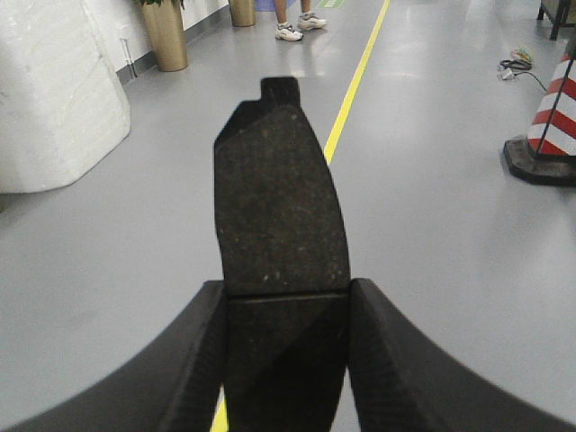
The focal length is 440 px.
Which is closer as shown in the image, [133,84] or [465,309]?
[465,309]

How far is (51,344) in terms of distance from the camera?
1.388 metres

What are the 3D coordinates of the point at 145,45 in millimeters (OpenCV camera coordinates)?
(-1118, -1233, 3521)

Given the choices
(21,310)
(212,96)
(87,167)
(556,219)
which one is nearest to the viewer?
(21,310)

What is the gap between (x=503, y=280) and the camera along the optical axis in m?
1.482

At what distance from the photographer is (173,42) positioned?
343.6cm

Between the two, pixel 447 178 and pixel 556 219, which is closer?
pixel 556 219

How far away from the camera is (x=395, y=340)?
0.306 ft

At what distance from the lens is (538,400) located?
114.0 cm

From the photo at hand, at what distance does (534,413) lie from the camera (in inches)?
2.72

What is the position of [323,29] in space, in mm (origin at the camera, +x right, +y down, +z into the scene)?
(345, -1638, 4230)

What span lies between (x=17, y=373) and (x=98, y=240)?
1.985 feet

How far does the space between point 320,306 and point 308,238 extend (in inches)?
0.80

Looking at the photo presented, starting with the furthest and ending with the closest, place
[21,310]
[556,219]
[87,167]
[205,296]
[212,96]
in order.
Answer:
[212,96] > [87,167] > [556,219] > [21,310] > [205,296]

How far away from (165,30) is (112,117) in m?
1.228

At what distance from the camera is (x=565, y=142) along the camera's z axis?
1885mm

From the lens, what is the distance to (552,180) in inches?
74.52

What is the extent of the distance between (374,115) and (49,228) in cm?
178.0

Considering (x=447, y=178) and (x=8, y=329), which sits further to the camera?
(x=447, y=178)

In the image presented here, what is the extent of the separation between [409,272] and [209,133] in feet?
4.805

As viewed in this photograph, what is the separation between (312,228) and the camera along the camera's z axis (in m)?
0.130

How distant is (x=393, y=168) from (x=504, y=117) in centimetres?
83.8

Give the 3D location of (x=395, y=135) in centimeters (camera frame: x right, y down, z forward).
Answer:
(58.0, -35.5, 238.1)
